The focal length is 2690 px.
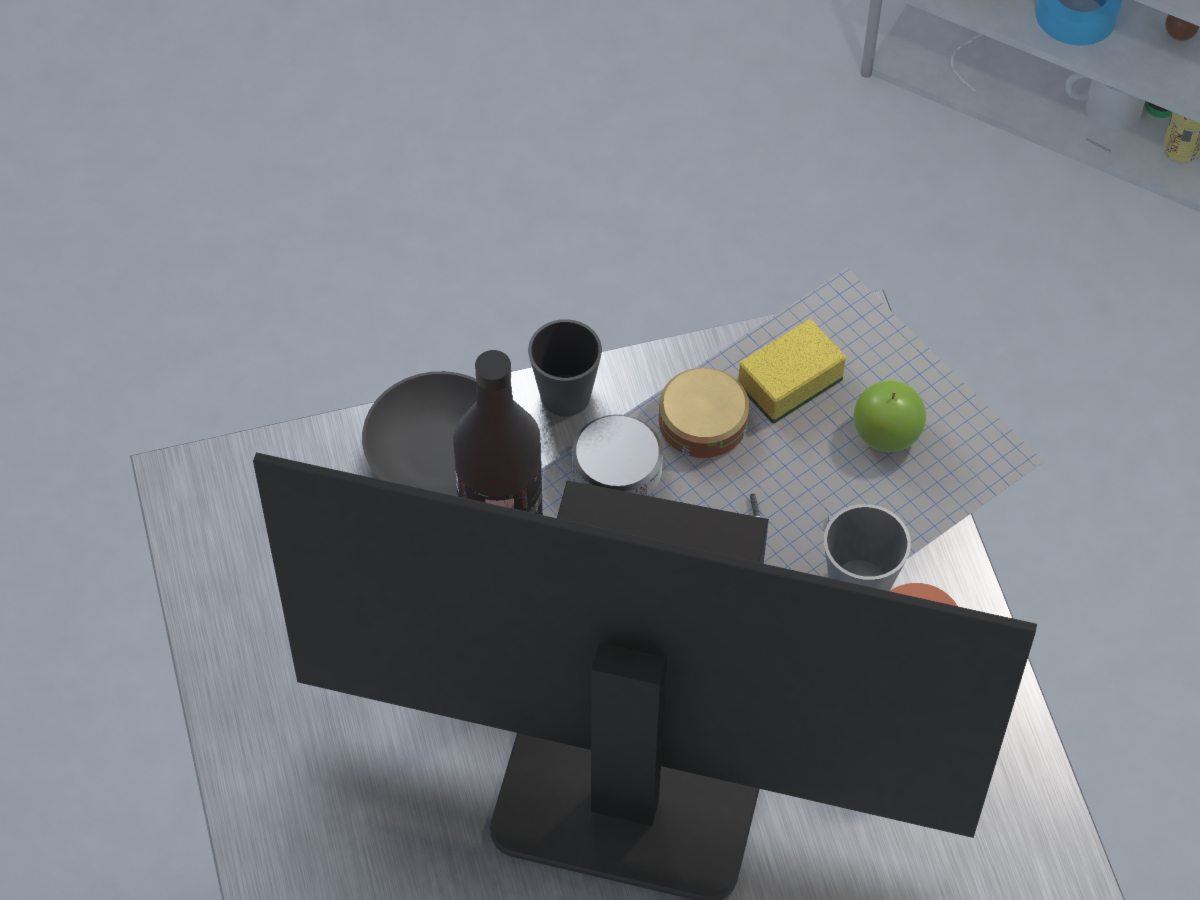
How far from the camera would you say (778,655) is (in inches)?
81.63

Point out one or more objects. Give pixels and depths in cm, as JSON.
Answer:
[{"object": "monitor", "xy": [639, 673], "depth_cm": 211.2}, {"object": "can", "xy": [618, 455], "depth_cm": 250.5}]

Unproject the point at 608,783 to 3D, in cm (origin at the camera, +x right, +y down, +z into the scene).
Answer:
(0.7, 28.3, 228.4)

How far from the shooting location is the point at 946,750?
2.137m

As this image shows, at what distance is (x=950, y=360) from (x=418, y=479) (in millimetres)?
1343

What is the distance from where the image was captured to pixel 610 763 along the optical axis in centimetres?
225.0

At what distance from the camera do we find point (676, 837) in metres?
2.330

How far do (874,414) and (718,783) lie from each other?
38.8 cm

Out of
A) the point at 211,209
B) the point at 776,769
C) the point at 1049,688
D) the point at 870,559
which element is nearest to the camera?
the point at 776,769

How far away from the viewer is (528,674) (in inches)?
86.94

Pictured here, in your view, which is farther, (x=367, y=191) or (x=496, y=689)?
(x=367, y=191)

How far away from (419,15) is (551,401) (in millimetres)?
1601

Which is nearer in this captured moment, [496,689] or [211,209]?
[496,689]

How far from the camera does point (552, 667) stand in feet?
7.175

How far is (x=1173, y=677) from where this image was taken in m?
3.436

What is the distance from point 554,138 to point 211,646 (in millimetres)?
1610

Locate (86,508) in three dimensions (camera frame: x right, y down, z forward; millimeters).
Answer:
(-680, 77, 3561)

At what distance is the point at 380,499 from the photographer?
79.63 inches
